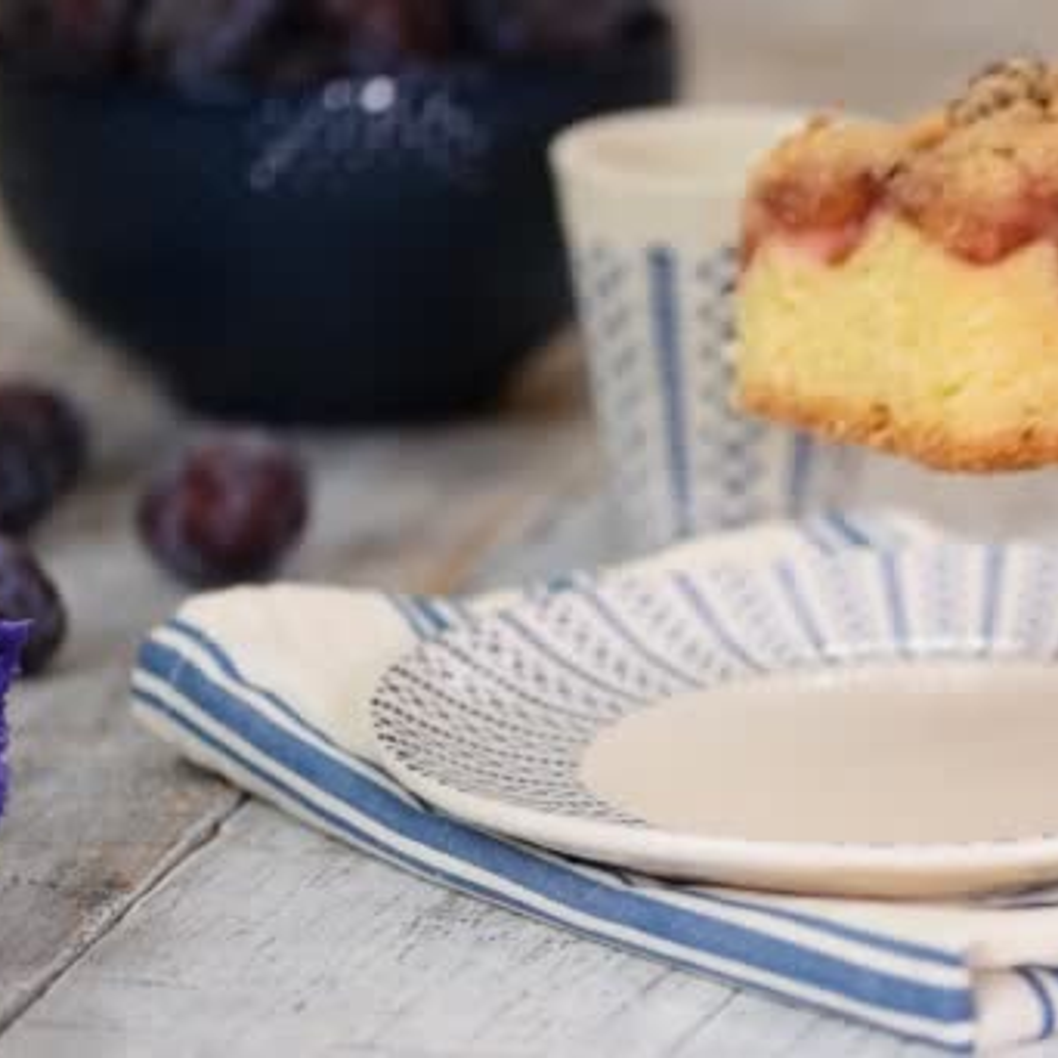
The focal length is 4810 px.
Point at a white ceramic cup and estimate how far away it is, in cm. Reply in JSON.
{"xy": [675, 323], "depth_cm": 104.1}
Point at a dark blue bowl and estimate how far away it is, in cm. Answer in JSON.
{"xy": [310, 224], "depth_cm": 111.2}
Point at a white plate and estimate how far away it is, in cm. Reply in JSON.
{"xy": [941, 713], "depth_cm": 91.1}
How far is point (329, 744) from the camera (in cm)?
89.7
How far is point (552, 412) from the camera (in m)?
1.193
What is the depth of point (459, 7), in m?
1.119
